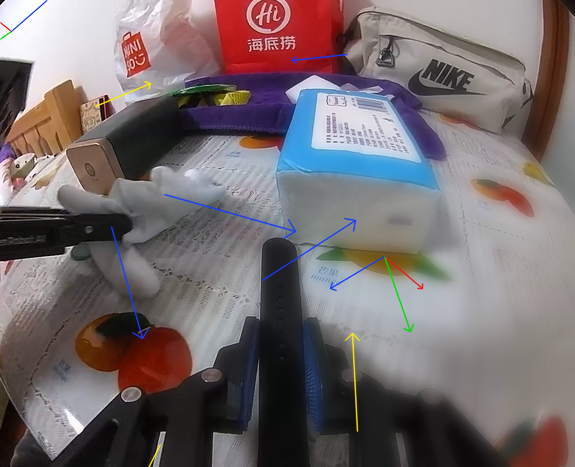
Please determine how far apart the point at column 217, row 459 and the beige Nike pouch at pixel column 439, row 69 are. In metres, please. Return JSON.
{"result_m": 0.532}
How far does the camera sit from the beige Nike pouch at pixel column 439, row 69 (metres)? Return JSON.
{"result_m": 0.324}
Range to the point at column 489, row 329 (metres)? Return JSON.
{"result_m": 0.114}
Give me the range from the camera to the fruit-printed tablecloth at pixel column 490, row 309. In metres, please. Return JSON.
{"result_m": 0.124}
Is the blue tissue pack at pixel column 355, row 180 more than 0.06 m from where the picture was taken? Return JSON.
{"result": true}
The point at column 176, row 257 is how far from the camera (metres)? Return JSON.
{"result_m": 0.163}
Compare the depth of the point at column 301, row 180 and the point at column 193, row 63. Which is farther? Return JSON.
{"result": "point at column 193, row 63"}
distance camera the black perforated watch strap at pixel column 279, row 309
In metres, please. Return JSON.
{"result_m": 0.128}
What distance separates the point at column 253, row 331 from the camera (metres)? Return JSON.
{"result_m": 0.103}
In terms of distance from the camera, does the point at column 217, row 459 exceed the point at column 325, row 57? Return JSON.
{"result": false}
